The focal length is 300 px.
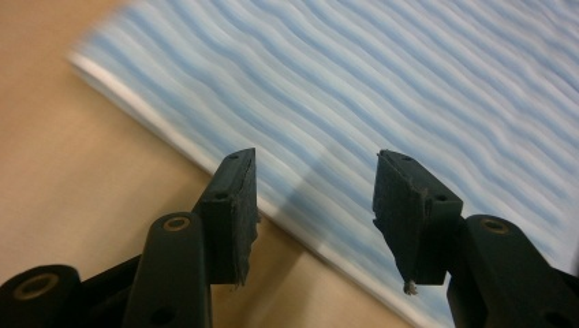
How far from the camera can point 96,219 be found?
125mm

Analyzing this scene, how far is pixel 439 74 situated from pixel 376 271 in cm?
12.5

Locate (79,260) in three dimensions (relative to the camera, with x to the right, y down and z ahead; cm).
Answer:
(-8.5, 3.9, 11.9)

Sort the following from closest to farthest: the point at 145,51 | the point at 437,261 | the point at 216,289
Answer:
the point at 437,261 → the point at 216,289 → the point at 145,51

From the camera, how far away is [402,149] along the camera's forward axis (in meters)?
0.163

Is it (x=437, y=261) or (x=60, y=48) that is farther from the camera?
(x=60, y=48)

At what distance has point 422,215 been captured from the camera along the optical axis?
7.4 cm

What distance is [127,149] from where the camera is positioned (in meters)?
0.136

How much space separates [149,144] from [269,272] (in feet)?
0.267

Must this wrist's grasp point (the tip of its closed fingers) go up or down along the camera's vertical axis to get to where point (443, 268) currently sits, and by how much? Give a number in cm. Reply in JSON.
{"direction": "down", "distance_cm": 1.9}

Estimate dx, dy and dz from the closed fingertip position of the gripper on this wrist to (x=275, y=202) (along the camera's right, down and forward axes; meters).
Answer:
(-0.016, 0.011, 0.027)

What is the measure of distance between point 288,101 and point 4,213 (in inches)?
5.21

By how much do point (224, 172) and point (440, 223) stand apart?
0.059 m

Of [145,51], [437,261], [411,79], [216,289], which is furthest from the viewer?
[411,79]

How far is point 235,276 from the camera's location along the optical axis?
2.96 inches

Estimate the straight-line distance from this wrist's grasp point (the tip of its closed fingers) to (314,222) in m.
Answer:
0.035

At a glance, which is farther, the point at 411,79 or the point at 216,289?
the point at 411,79

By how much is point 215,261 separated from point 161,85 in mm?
106

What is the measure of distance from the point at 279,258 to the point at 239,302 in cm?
2.5

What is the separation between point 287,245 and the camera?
5.41 inches

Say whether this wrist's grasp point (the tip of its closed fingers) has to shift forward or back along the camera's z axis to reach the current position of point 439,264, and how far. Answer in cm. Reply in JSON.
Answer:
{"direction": "back", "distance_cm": 3.8}

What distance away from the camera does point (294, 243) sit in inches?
5.44

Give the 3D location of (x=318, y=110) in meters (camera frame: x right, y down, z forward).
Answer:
(0.016, -0.029, 0.159)

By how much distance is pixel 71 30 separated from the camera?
148mm

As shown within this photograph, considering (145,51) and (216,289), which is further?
(145,51)

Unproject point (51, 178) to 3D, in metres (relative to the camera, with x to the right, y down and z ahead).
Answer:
(-0.103, 0.006, 0.126)

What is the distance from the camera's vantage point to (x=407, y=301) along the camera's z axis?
13.8cm
